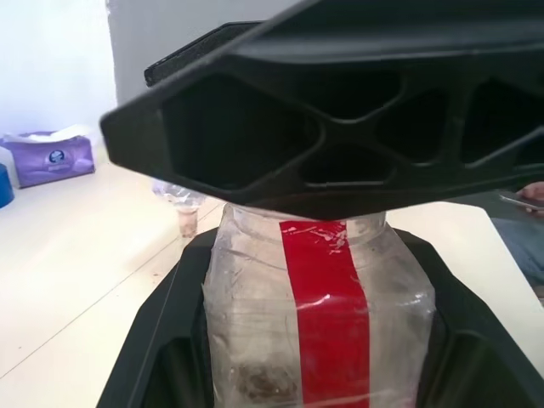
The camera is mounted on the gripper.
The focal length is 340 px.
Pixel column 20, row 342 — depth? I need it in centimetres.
25.1
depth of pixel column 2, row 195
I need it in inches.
17.9
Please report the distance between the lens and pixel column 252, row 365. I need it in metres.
0.061
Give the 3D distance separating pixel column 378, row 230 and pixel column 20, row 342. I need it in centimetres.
29.8
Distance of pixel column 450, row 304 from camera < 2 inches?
no
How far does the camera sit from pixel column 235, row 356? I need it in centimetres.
6.1
